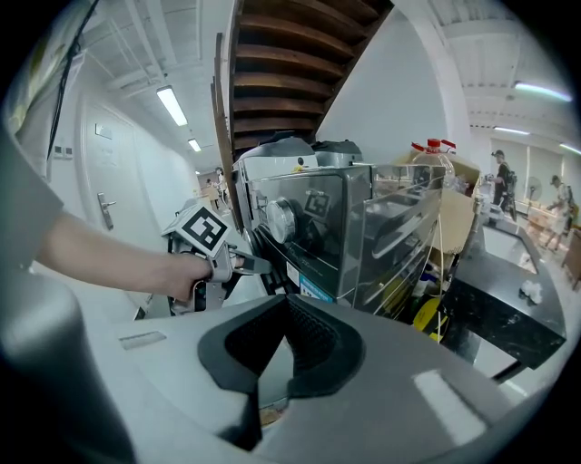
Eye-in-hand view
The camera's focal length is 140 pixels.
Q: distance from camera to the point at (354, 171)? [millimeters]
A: 100
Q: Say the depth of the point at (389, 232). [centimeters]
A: 15.0
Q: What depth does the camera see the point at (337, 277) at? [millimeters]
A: 134
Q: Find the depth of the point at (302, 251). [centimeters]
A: 17.9
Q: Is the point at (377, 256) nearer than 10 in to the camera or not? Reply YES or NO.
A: YES
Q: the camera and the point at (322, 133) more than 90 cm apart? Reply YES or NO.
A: YES
